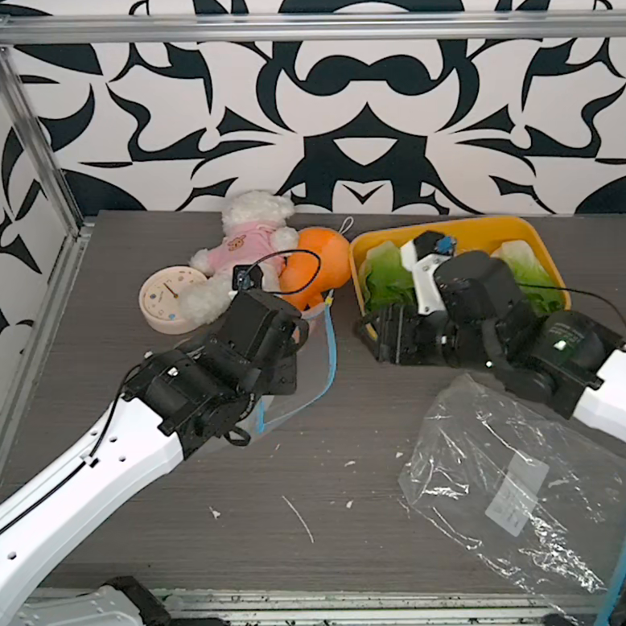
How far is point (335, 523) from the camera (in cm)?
85.5
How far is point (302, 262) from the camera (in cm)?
107.9
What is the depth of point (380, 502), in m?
0.876
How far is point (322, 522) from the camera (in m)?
0.857
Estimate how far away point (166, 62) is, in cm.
101.0
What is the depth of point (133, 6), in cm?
93.5
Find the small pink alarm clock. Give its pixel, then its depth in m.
(160, 308), 1.051 m
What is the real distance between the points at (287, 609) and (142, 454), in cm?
45.5
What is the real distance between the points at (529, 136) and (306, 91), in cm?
42.9
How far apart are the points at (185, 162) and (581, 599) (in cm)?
94.9
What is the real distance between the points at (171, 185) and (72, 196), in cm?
20.6
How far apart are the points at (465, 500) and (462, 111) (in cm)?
66.1
